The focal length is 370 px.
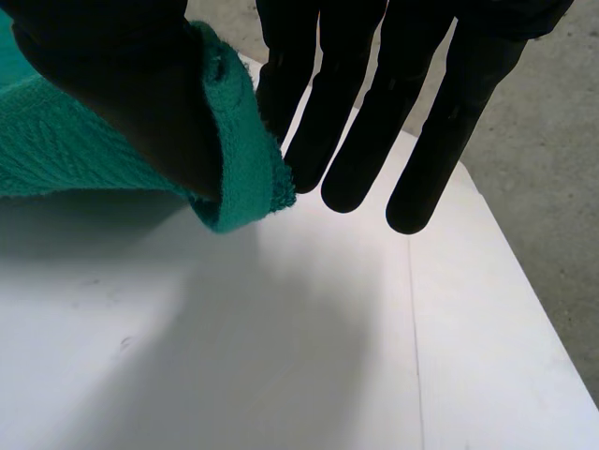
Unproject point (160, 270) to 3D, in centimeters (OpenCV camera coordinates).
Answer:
(-6.8, 2.4, 18.5)

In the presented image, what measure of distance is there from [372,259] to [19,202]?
21.4 centimetres

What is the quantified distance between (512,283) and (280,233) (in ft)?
0.713

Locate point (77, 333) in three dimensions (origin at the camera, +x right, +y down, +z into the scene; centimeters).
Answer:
(-8.6, 4.4, 14.4)

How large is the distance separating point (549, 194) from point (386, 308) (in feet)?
1.981

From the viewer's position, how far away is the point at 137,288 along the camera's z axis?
17.2cm

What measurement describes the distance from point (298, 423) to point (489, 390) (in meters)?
0.121

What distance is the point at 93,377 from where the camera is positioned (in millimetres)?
133

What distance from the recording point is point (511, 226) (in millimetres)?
708

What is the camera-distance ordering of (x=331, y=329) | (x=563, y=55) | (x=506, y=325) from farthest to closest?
(x=563, y=55), (x=506, y=325), (x=331, y=329)

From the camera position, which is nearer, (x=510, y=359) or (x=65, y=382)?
(x=65, y=382)

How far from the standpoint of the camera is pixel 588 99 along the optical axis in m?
0.582

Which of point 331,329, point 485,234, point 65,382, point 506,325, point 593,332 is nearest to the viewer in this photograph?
point 65,382

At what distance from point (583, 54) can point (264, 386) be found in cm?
68.3

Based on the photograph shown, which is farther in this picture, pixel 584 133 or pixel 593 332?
pixel 593 332

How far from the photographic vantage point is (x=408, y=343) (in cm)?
21.0

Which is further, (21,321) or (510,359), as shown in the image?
(510,359)

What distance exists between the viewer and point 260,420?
14.4 centimetres

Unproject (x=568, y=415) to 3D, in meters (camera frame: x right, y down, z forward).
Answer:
(0.157, 0.111, 0.210)

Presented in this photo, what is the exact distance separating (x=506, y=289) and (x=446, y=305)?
0.089m

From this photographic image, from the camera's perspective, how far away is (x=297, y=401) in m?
0.156

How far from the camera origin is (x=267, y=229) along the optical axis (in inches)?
9.75

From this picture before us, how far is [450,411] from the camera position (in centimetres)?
18.2
